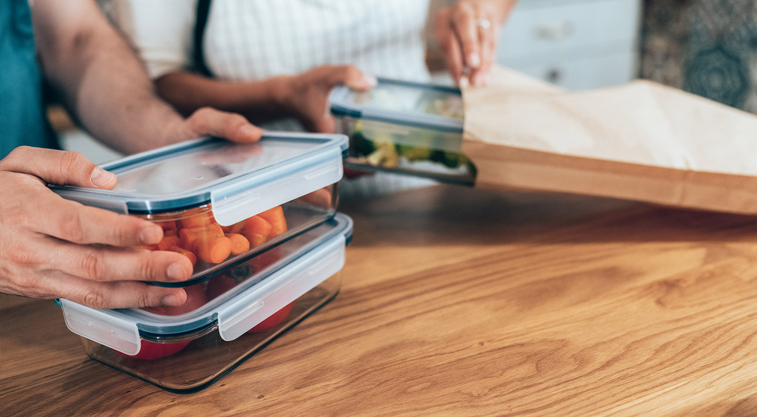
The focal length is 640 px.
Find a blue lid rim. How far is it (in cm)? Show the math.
Location: (203, 193)
Endpoints: (54, 190), (346, 143)
Size in the image = √((346 - 54)² + (190 - 143)²) = 296 px
Real size ≈ 18.8 cm
Depth = focal length × real size / size in the image = 640 × 18.8 / 296 = 40.6 cm
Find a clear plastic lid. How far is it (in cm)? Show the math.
Location: (220, 175)
Endpoints: (54, 191), (341, 160)
Size in the image = √((341 - 54)² + (191 - 160)²) = 289 px
Real size ≈ 19.7 cm
Depth = focal length × real size / size in the image = 640 × 19.7 / 289 = 43.6 cm
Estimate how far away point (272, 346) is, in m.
0.465
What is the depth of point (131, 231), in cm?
36.2
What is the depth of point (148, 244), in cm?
36.4
